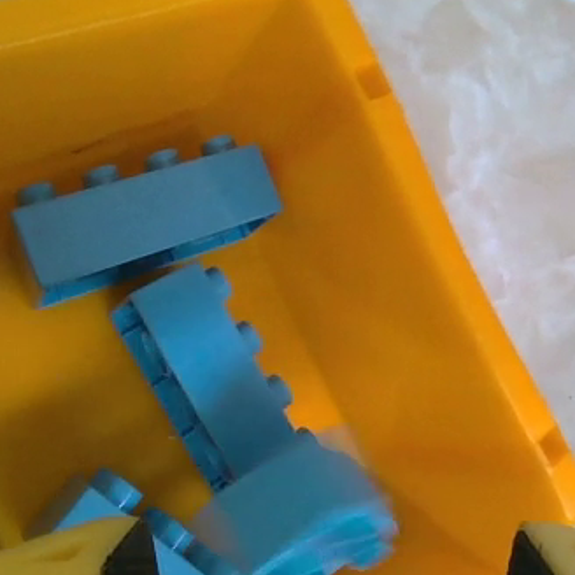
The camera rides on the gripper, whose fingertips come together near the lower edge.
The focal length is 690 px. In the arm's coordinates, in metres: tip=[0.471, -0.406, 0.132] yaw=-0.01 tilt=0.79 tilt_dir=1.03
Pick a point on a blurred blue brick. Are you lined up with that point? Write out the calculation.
Blurred blue brick: at (302, 516)
Spot straight below the gripper: (179, 508)
Gap right in the image ≈ 0.021 m
Gap up in the image ≈ -0.001 m
Image right, in the arm's axes = (cos(yaw), sin(yaw)) = (cos(-0.01), sin(-0.01)) = (1.000, -0.010)
Image up, in the arm's axes = (-sin(yaw), cos(yaw)) = (0.010, 1.000)
Move = gap right · image right + gap up · image up = 0.021 · (1.000, -0.010) + (-0.001) · (0.010, 1.000) = (0.021, -0.001) m
Target = tip + move = (0.471, -0.406) + (0.021, -0.001) = (0.492, -0.407) m
Distance to move = √(0.021² + (-0.001)²) = 0.021 m
Lined up (within 0.02 m)? 0.021 ≥ 0.02, so no
